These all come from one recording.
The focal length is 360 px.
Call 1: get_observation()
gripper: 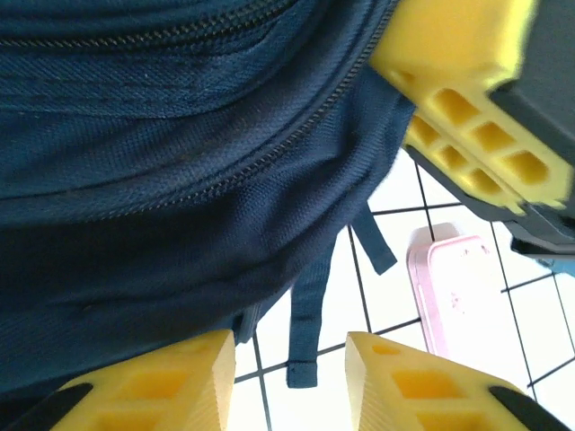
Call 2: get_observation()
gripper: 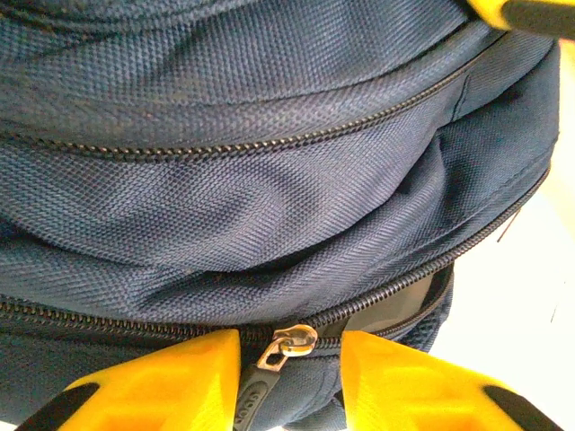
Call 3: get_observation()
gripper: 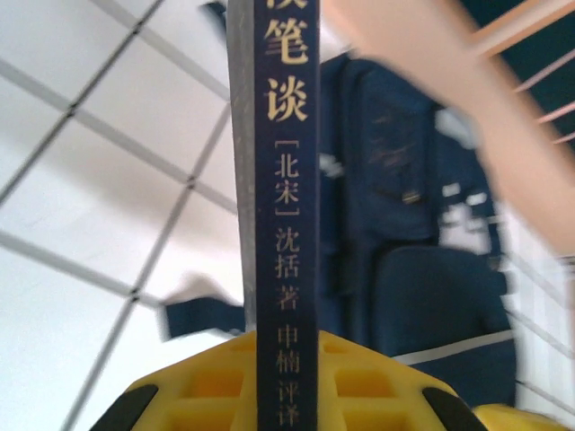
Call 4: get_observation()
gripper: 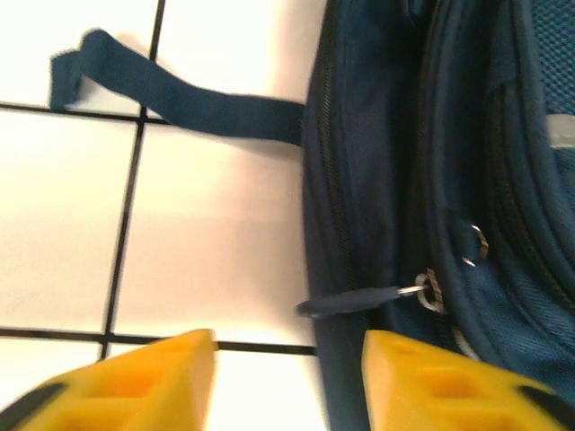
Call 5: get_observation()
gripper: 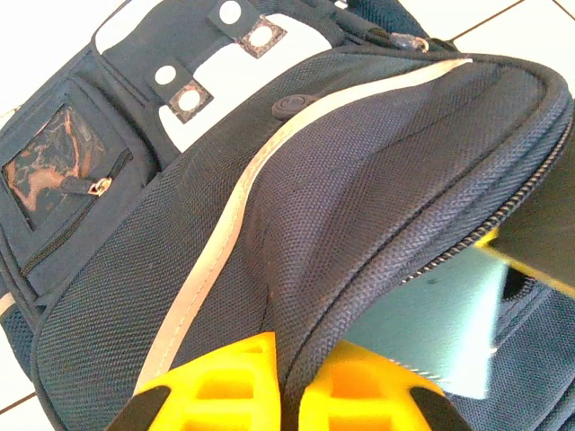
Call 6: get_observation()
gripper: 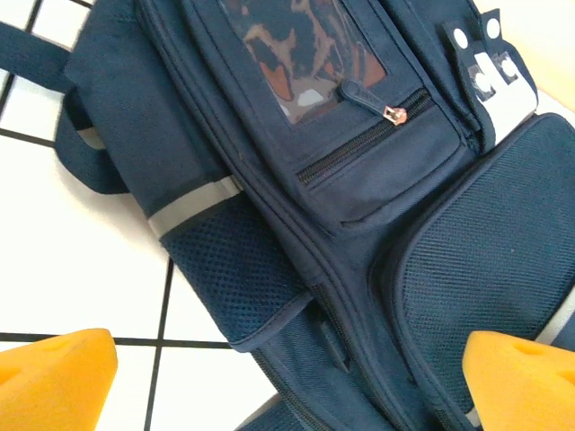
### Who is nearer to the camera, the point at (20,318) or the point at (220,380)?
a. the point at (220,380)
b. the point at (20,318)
b.

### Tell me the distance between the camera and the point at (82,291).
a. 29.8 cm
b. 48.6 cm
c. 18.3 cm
c.

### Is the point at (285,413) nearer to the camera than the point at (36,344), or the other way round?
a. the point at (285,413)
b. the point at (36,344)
b.

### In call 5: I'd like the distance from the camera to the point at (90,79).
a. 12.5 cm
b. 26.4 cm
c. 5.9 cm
b.

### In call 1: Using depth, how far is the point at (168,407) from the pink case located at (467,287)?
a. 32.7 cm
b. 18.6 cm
a.

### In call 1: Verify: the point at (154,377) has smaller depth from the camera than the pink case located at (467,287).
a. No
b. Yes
b.

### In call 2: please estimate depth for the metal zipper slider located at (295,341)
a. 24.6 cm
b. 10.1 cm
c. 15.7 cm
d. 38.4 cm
b.

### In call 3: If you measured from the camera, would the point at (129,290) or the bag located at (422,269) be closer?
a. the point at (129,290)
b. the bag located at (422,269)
a.

